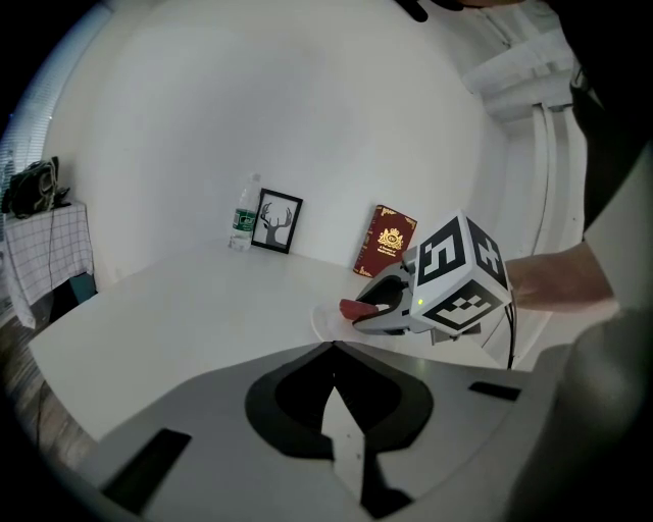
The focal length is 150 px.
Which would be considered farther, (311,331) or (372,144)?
(372,144)

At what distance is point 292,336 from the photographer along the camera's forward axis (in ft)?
0.649

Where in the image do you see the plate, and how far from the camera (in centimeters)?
(327, 325), 23.7 centimeters

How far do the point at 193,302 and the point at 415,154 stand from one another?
0.803 m

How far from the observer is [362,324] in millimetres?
206

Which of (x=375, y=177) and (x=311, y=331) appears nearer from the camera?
(x=311, y=331)

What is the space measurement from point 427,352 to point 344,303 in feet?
0.663

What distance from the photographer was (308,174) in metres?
0.488

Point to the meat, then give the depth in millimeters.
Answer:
[356,307], 221 millimeters

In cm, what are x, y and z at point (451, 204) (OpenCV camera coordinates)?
(58.0, -26.9, 57.3)

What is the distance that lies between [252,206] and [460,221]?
0.453 meters

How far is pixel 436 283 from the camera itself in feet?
0.334

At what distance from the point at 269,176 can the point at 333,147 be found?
0.797 feet

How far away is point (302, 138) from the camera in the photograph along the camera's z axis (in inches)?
17.38

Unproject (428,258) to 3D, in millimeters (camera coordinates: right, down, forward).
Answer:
(93, -4, 126)

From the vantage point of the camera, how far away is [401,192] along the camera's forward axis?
0.539 meters

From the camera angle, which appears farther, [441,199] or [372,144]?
[441,199]

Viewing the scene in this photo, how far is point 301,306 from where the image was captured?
0.275 m

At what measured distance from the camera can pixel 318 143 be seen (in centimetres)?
45.4
